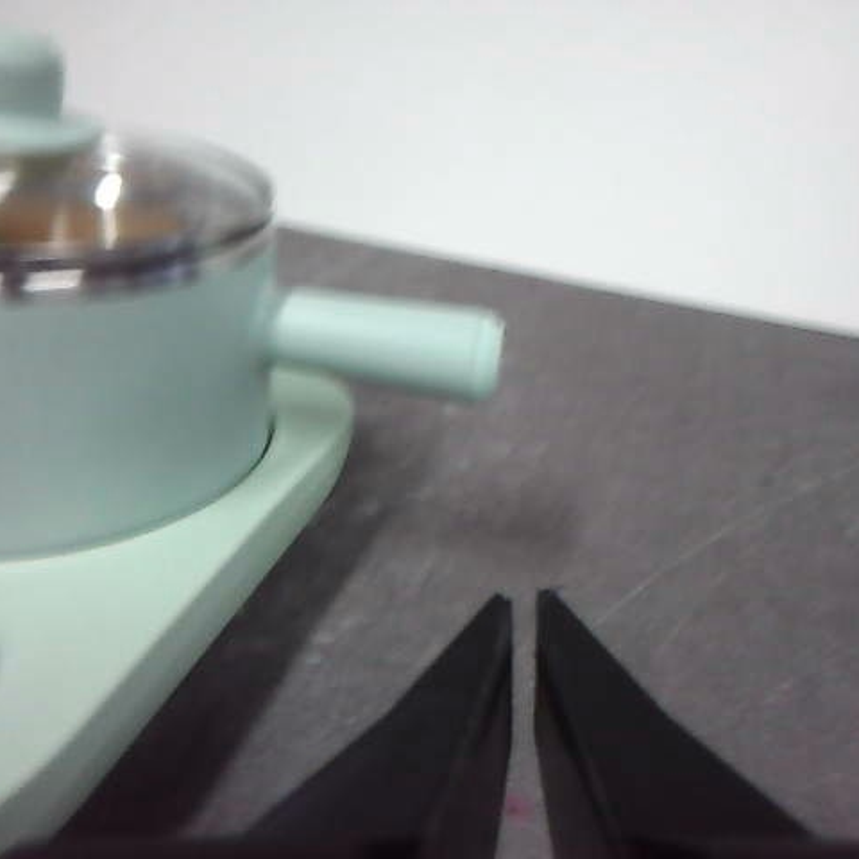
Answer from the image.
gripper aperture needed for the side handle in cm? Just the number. 3.1
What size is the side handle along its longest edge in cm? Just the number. 7.8
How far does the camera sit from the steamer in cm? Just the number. 23.0
